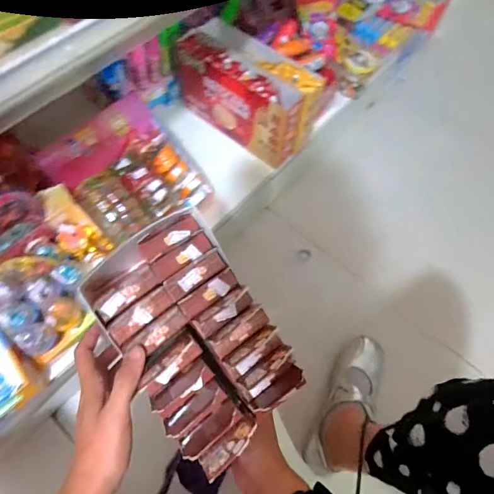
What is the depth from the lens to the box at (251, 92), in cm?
72.5
